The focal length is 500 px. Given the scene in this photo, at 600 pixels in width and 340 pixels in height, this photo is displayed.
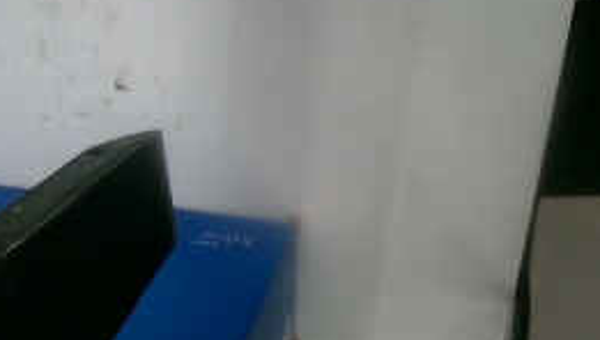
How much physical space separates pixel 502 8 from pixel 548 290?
0.904 meters

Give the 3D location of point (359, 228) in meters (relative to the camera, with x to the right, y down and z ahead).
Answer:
(0.039, 0.037, 0.316)

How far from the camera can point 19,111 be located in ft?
1.092

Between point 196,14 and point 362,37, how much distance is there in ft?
0.312

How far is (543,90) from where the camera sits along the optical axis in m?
0.260

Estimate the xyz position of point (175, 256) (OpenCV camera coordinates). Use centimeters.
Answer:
(-6.6, 4.6, 28.7)

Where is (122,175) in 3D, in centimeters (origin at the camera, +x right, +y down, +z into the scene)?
(-2.9, 0.1, 8.7)

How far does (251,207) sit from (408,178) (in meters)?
0.101

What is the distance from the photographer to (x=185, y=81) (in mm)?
302

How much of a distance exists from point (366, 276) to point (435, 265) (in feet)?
0.149

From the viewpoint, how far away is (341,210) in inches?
12.34

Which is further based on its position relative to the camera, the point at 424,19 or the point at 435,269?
the point at 435,269

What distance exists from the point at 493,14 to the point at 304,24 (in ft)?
0.339

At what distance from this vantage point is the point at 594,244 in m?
0.917

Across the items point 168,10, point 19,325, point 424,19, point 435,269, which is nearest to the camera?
point 19,325

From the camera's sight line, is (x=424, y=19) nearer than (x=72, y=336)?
No

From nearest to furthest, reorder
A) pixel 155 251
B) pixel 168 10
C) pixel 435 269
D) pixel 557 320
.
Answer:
pixel 155 251
pixel 168 10
pixel 435 269
pixel 557 320

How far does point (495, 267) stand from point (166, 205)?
258 mm

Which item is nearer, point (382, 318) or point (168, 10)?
point (168, 10)

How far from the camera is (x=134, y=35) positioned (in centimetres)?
29.8

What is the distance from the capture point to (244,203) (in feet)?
1.068

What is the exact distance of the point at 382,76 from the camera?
0.276 meters

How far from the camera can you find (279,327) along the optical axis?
29.8cm
